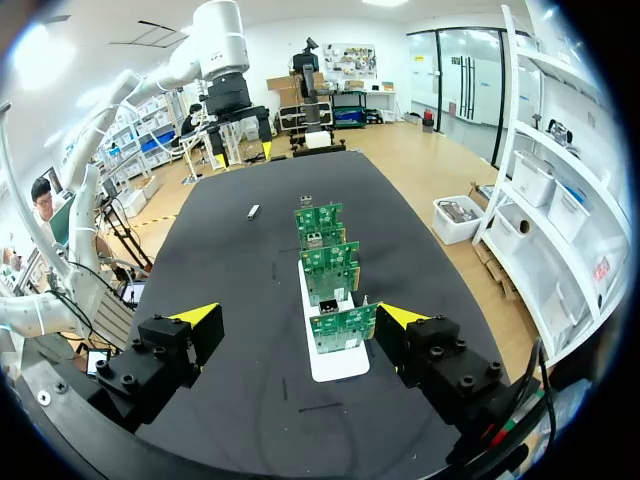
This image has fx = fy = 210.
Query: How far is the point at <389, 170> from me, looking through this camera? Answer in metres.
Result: Looks like 2.184 metres.
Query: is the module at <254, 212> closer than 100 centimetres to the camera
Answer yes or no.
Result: Yes.
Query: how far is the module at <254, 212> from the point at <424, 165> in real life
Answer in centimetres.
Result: About 243.2 centimetres apart.
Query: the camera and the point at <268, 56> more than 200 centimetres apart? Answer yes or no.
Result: Yes.
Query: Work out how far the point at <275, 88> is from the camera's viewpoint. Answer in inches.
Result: The depth is 114.5 inches.
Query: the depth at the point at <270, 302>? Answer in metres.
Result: The depth is 0.346 metres.
